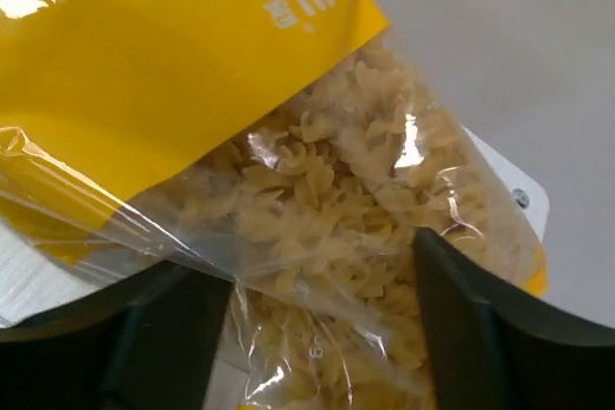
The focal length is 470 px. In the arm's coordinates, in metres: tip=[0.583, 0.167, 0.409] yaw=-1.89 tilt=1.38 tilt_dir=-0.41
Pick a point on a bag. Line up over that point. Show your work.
Bag: at (184, 90)
Going straight down, the gripper lands at: (322, 236)
Error right in the picture ≈ -0.050 m
Error up in the picture ≈ 0.017 m
Picture right, in the arm's axes = (cos(yaw), sin(yaw)) = (cos(-1.89), sin(-1.89)) = (-0.314, -0.949)
Picture up, in the arm's axes = (-sin(yaw), cos(yaw)) = (0.949, -0.314)
Move = error right * picture right + error up * picture up = -0.050 * (-0.314, -0.949) + 0.017 * (0.949, -0.314) = (0.032, 0.042) m
Goal = tip + move = (0.583, 0.167) + (0.032, 0.042) = (0.615, 0.209) m
Distance to move = sqrt(0.032^2 + 0.042^2) = 0.053 m
Lined up before the move (within 0.02 m)? 0.053 >= 0.02, so no
